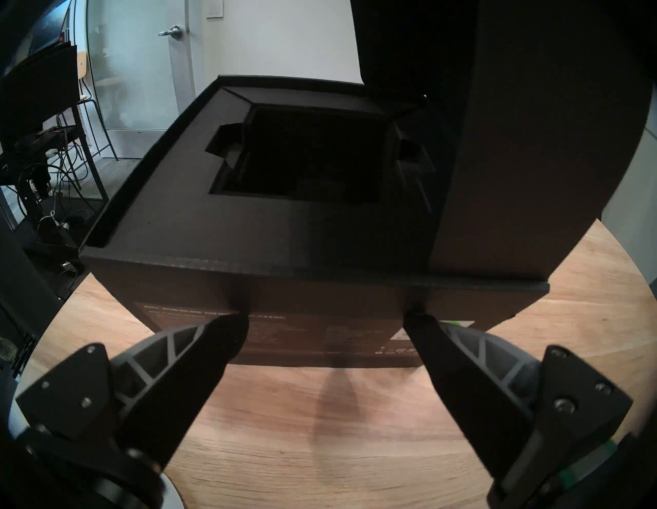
Operator: Checking: how far is the spot at pixel [423, 394] from my camera right now?
Robot: ~8.0 inches
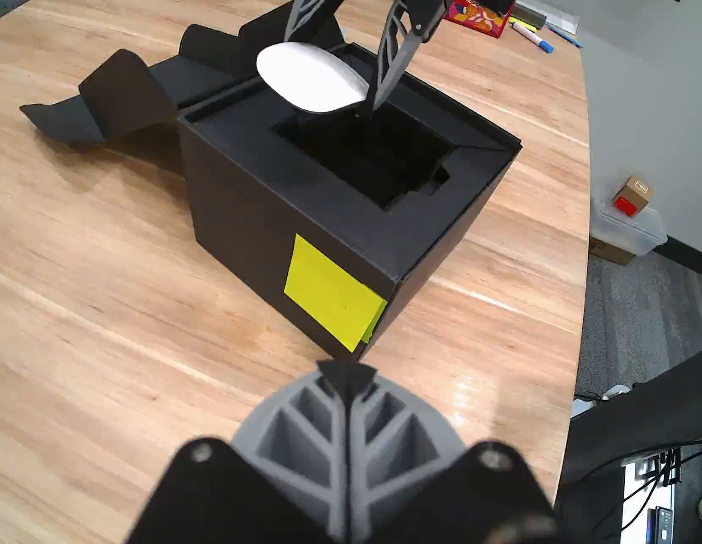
Operator: Checking: how far is the white mouse @ [308, 84] from my camera right now?
Robot: ~8.7 inches
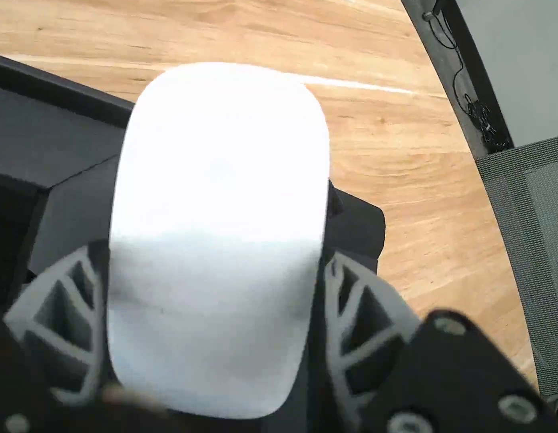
Operator: Checking: how far is the spot at pixel [402, 155] from my camera right now?
Robot: ~22.0 inches
